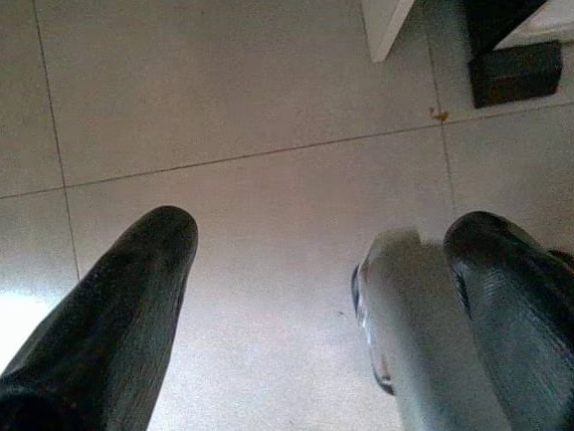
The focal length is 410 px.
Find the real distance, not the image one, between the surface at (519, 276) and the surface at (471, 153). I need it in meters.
The vector from the surface at (519, 276) to the surface at (471, 153) has a length of 0.545 m.

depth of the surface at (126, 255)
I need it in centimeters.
From the lens, the surface at (126, 255) is about 7.5 cm away.

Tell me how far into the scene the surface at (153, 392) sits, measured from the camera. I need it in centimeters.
From the lens, the surface at (153, 392) is about 7.5 cm away.

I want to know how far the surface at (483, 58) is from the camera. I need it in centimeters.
The surface at (483, 58) appears at a camera distance of 53.1 cm.

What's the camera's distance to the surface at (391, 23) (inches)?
From where the picture was taken, the surface at (391, 23) is about 17.6 in away.

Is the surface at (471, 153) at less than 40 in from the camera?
Yes

